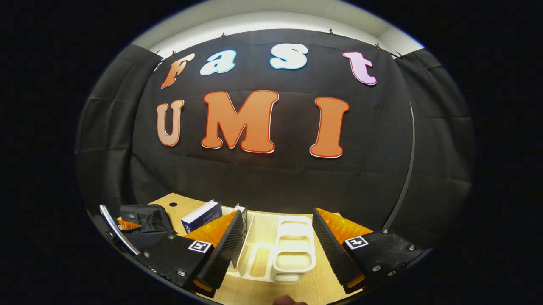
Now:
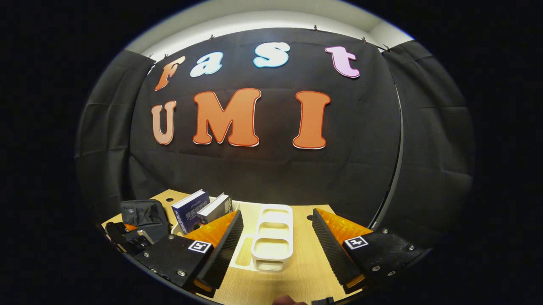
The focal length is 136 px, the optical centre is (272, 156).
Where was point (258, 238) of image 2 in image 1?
[279, 251]
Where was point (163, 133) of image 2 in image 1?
[169, 133]
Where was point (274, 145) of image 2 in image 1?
[290, 152]
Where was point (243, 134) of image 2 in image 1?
[258, 139]
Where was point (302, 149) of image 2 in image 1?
[319, 158]
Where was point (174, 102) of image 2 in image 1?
[181, 101]
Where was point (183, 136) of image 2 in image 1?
[190, 138]
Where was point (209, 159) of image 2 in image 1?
[218, 164]
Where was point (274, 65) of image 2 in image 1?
[291, 67]
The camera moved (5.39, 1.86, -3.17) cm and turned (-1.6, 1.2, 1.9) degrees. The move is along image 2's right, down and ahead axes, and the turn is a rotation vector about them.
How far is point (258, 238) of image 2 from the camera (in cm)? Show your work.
In image 1: (279, 251)
Lens distortion: too large to triangulate
Depth ≈ 27.3 cm
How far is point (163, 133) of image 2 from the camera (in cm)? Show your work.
In image 1: (169, 133)
Lens distortion: too large to triangulate
Depth ≈ 64.9 cm
